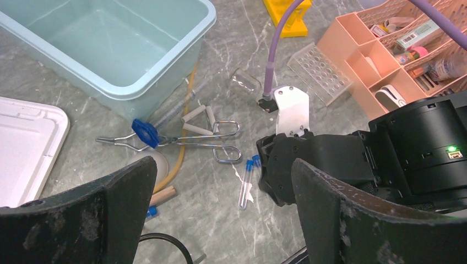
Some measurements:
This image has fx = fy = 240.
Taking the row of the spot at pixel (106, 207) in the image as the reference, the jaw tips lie above it.
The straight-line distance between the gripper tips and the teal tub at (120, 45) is 42.6 cm.
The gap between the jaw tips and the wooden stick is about 24.9 cm.
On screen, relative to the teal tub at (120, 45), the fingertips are lower.
